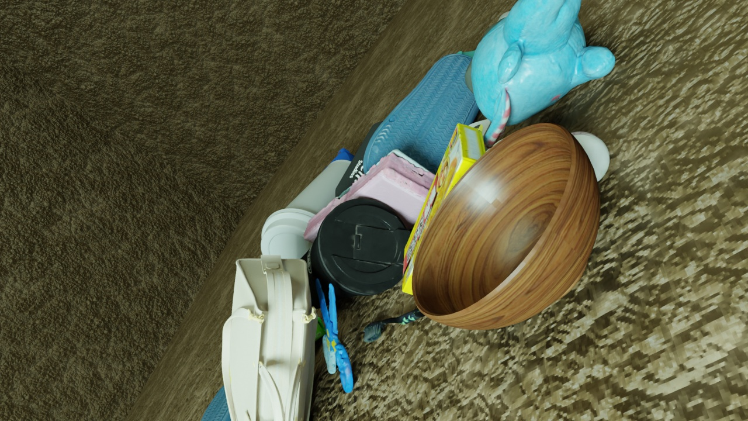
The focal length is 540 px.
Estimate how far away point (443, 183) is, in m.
0.48
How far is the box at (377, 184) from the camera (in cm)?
66.6
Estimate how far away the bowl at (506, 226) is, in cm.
35.6
